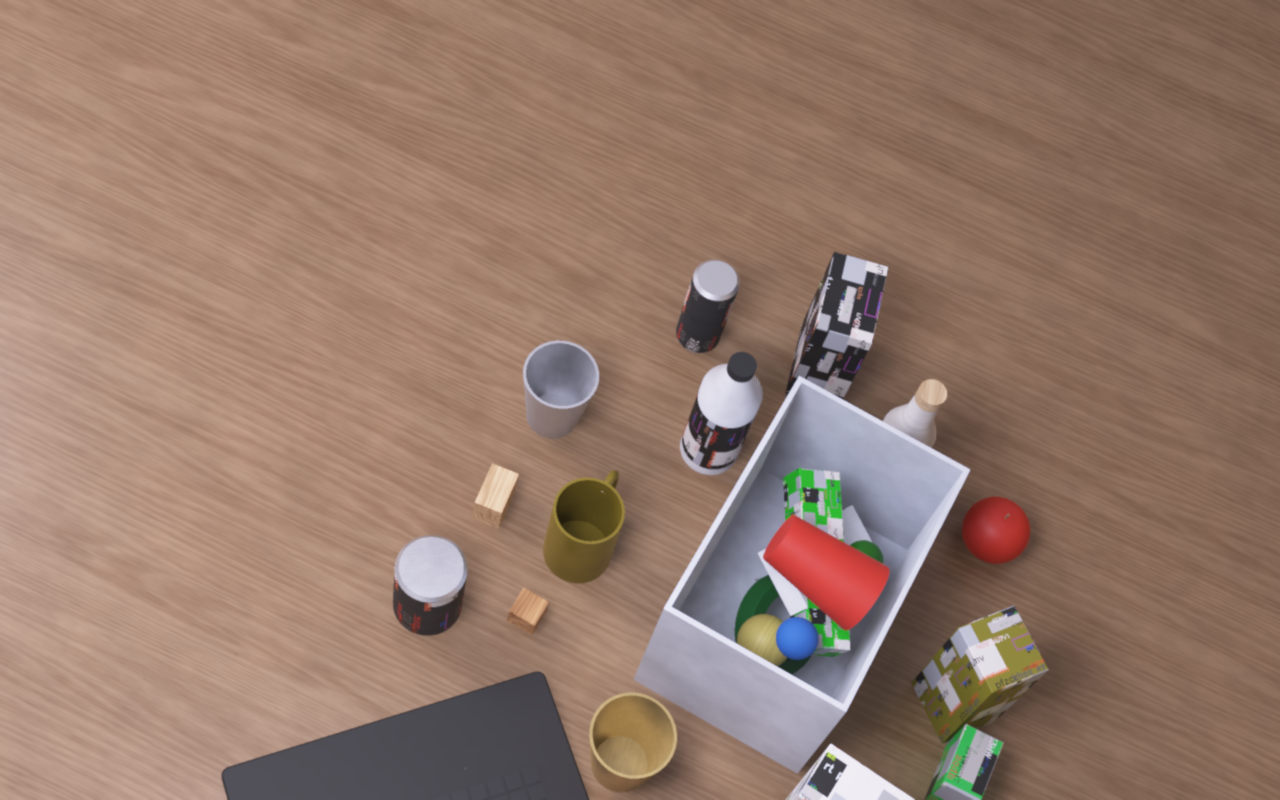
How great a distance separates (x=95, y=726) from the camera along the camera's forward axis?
75.26 inches

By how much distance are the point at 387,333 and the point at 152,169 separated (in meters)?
0.35

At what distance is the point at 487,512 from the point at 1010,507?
58.0 centimetres

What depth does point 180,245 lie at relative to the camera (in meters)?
2.17

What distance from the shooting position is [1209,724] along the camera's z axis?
2.08 metres

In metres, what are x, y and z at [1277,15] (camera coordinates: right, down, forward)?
(0.868, -0.523, 2.560)

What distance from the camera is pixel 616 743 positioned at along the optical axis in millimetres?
1975

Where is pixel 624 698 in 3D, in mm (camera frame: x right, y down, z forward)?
(-16, 302, 1900)

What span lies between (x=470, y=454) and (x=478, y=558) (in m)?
0.12

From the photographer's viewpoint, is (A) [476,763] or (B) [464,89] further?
(B) [464,89]

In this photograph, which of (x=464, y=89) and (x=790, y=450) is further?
(x=464, y=89)

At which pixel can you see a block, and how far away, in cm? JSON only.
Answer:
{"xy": [495, 496], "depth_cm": 203.6}

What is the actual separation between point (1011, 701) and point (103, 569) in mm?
966

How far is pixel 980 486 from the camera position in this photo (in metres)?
2.17

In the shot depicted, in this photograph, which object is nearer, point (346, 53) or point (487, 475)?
point (487, 475)

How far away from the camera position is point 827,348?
2.07 meters

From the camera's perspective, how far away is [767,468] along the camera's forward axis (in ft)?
7.00

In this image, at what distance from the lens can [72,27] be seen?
228.3 cm
